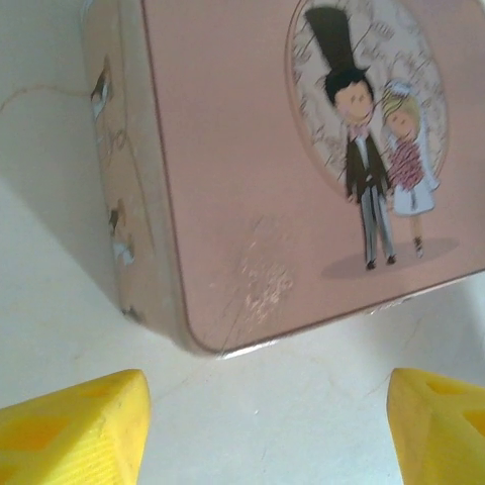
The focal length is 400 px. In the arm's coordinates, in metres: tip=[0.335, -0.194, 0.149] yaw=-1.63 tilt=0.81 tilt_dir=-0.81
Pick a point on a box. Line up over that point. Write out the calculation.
Box: at (302, 154)
Where the gripper would land: (174, 357)
Gap right in the picture ≈ 0.050 m
Gap up in the picture ≈ 0.078 m
Picture right, in the arm's axes = (cos(yaw), sin(yaw)) = (cos(-1.63), sin(-1.63)) = (-0.059, -0.998)
Picture up, in the arm's axes = (-sin(yaw), cos(yaw)) = (0.998, -0.059)
Move = gap right × picture right + gap up × picture up = 0.050 × (-0.059, -0.998) + 0.078 × (0.998, -0.059) = (0.075, -0.055) m
Target = tip + move = (0.335, -0.194) + (0.075, -0.055) = (0.410, -0.249) m
Distance to move = √(0.075² + (-0.055)²) = 0.093 m
Lined up before the move (within 0.02 m)? 0.093 ≥ 0.02, so no
